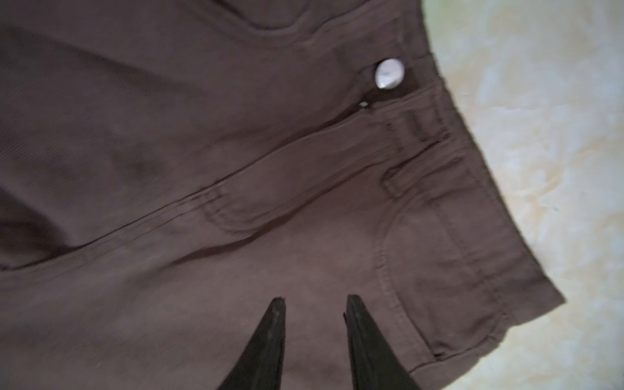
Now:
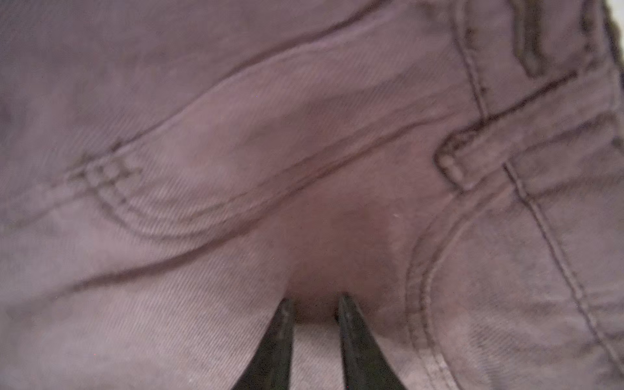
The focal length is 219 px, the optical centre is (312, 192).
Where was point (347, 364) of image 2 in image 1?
on the gripper
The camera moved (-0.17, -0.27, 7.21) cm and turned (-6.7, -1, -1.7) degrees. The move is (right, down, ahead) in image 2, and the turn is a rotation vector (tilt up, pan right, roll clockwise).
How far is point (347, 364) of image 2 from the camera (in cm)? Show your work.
Same point in image 1: it moves with the camera, so can't triangulate
Estimated depth ≈ 8.0 cm
